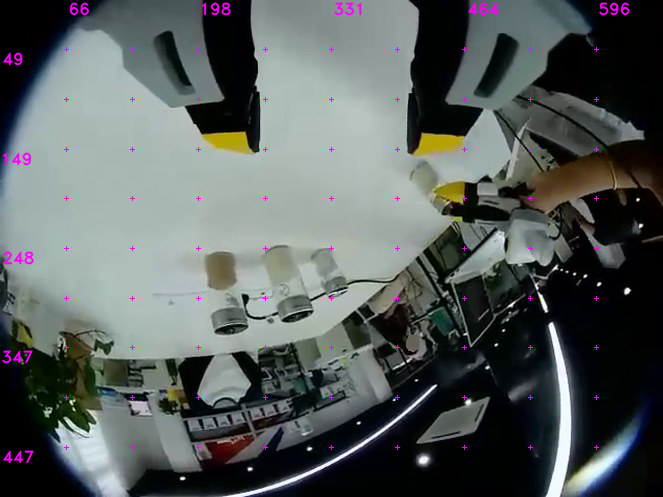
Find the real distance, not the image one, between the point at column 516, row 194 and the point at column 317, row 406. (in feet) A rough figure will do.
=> 13 ft
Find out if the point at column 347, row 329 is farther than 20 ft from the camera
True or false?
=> False
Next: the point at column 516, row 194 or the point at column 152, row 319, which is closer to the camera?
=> The point at column 516, row 194
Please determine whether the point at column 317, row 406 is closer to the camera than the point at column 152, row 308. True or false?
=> False
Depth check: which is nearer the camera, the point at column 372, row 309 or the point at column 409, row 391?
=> The point at column 372, row 309
